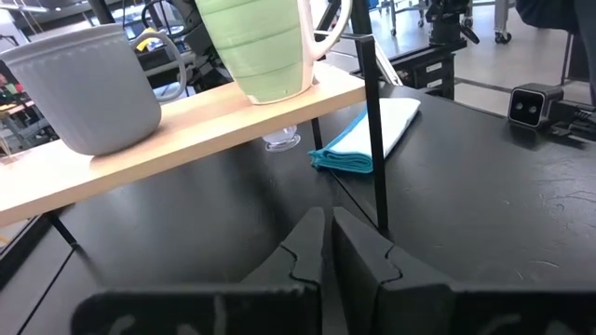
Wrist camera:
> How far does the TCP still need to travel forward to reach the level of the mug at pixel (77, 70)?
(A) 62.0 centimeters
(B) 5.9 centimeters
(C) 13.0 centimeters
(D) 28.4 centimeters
C
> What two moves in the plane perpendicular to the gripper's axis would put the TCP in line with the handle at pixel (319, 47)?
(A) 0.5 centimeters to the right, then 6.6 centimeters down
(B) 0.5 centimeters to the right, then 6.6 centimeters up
B
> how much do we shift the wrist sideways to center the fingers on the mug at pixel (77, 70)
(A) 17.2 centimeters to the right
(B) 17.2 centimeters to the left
B
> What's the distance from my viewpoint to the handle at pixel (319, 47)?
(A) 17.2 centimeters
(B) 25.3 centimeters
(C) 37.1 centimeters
B
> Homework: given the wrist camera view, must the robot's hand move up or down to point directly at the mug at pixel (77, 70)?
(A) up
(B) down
A
